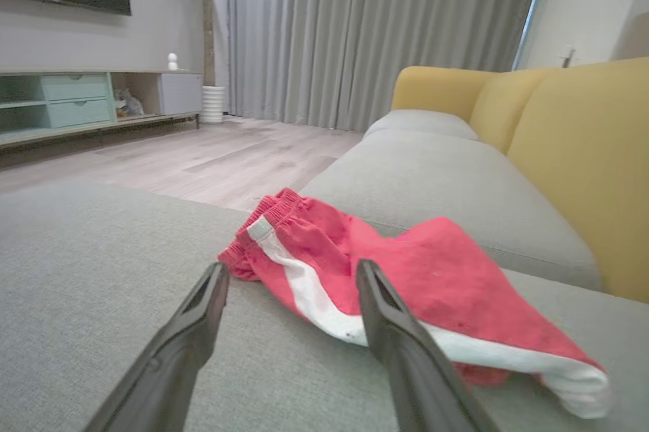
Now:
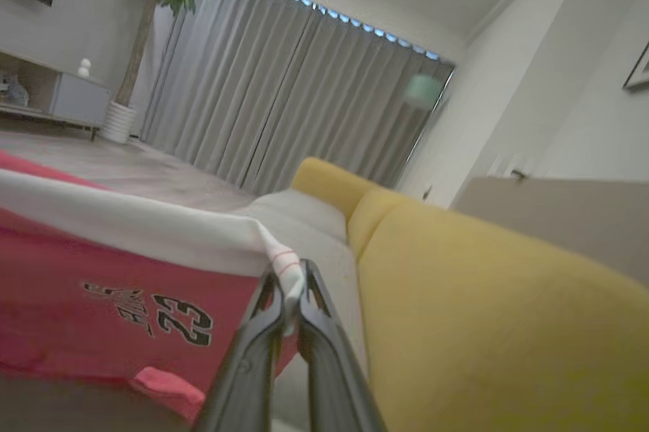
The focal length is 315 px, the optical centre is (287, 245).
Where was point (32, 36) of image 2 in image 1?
[126, 50]
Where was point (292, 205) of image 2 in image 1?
[408, 122]
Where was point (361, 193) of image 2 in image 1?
[480, 85]
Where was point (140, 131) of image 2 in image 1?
[229, 105]
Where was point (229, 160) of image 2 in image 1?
[317, 104]
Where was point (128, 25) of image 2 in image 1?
[192, 5]
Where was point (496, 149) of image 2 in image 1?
out of view
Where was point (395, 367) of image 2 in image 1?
[620, 227]
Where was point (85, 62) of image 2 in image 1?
[172, 56]
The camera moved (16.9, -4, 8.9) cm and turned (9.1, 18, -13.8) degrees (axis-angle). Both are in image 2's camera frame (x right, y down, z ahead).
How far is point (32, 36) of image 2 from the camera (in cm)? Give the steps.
Match in image 1: (126, 50)
Lens distortion: too large to triangulate
Depth by eye ≈ 216.8 cm
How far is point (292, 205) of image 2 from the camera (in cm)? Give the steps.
Match in image 1: (408, 122)
Lens distortion: small
Corrected for the turn = (408, 122) rotated by (-9.1, -18, 13.8) degrees = (319, 201)
Disparity in x = 319 − 292 = 27 px
Pixels from centre = 319 − 287 = 32 px
Depth = (focal length × move right − pixels from centre × move ahead) ÷ disparity = (315 × 16.9 − 32 × 8.9) ÷ 27 = (5323.5 − 284.8) ÷ 27 = 5038.7 ÷ 27 = 186.6 cm
